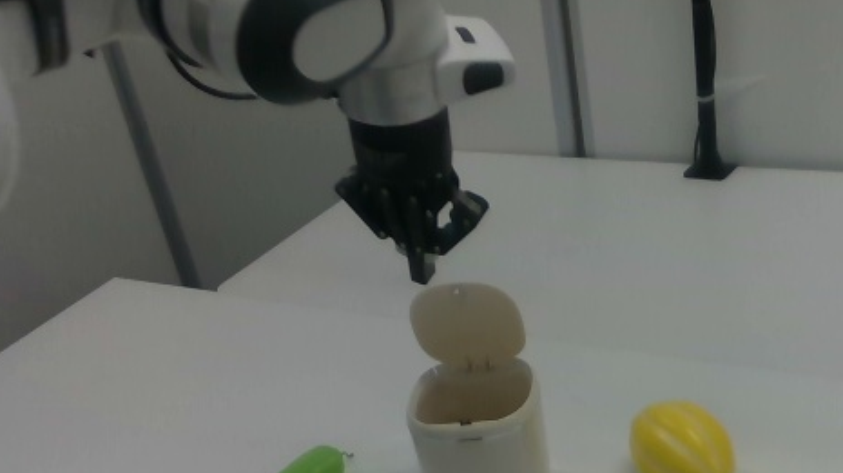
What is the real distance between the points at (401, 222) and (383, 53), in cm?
17.5
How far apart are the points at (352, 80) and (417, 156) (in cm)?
7.7
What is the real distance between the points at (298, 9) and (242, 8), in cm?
3.2
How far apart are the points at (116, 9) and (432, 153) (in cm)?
23.1
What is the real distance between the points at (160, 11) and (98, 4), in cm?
3.7
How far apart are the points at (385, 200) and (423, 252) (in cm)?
5.9
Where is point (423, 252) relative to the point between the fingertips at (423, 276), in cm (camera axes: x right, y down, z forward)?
0.5, -1.5, -4.1
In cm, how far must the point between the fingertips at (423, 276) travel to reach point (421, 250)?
4.5
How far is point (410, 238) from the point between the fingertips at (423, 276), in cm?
4.6
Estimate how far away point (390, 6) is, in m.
0.697
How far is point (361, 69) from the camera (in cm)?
74.4
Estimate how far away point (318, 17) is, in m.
0.648
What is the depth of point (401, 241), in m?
0.903
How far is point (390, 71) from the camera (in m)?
0.744
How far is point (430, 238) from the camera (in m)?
0.897
